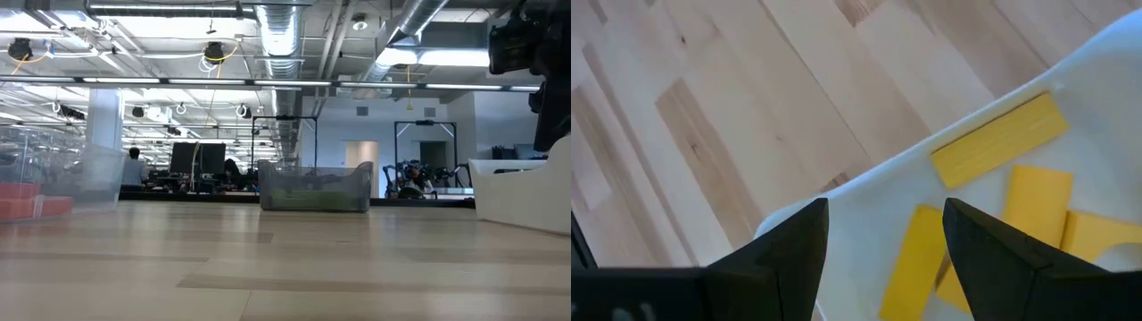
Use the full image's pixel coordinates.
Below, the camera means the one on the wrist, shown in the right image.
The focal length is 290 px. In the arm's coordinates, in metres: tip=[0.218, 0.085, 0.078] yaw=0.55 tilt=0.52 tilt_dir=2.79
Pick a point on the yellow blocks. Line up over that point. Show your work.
Yellow blocks: pixel (999, 137)
Going straight down, the gripper lands at: (919, 195)
Offset right in the picture ~ 0.048 m
Offset up in the picture ~ 0.036 m
Picture right, in the arm's axes = (cos(yaw), sin(yaw)) = (cos(0.55), sin(0.55)) = (0.853, 0.523)
Picture up, in the arm's axes = (-sin(yaw), cos(yaw)) = (-0.523, 0.853)
Move = offset right * picture right + offset up * picture up = 0.048 * (0.853, 0.523) + 0.036 * (-0.523, 0.853) = (0.022, 0.056) m
Target = tip + move = (0.218, 0.085) + (0.022, 0.056) = (0.240, 0.141) m
Distance to move = sqrt(0.022**2 + 0.056**2) = 0.060 m
Lined up already (within 0.02 m)? 0.060 >= 0.02, so no
